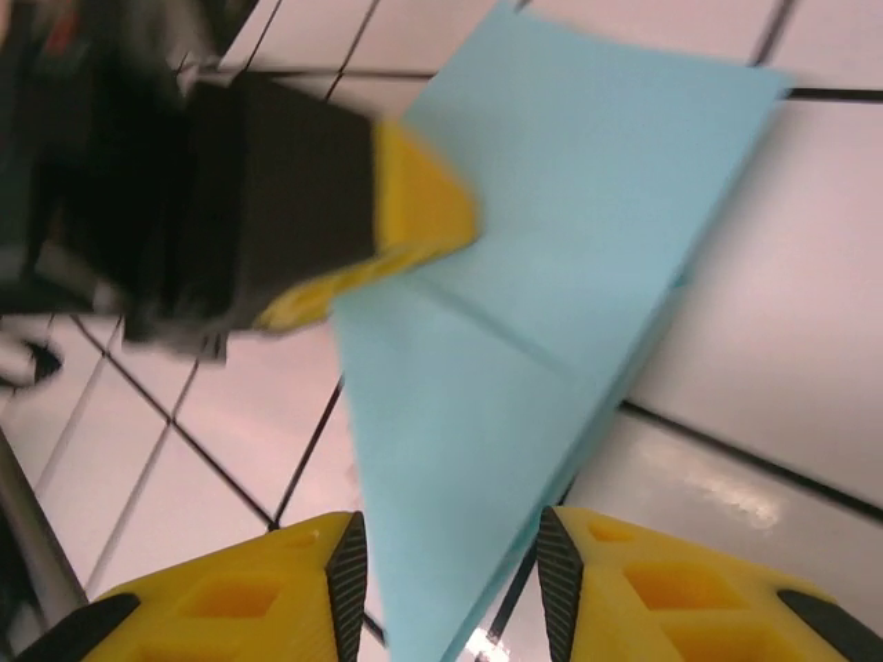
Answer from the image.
How far must the arm move sideways so the gripper is aligned with the folded paper at (553, 290)? No need to be exact.
right 3 cm
What distance is the folded paper at (553, 290) from the camera at? No need to be exact.
15 cm
For the tool to point directly at the folded paper at (553, 290), does it move up or down in the camera picture?
up
